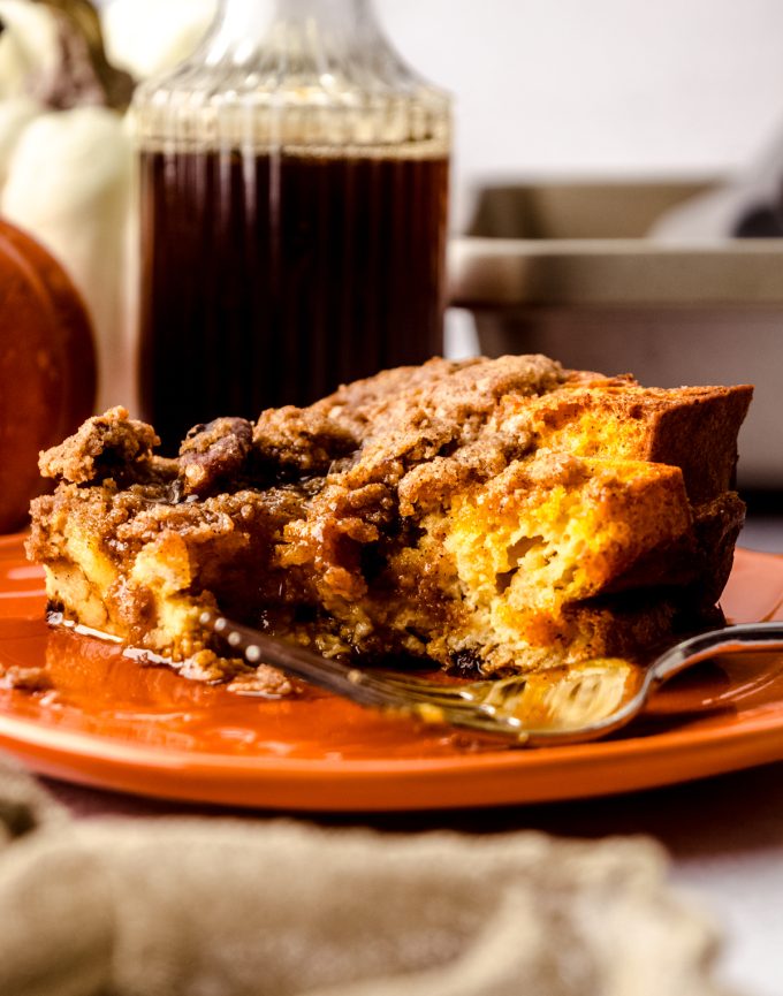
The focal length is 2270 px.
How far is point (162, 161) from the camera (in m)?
0.43
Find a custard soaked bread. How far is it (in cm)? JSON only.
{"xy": [409, 523], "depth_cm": 33.6}
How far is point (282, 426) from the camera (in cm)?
35.2
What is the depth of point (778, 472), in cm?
45.5
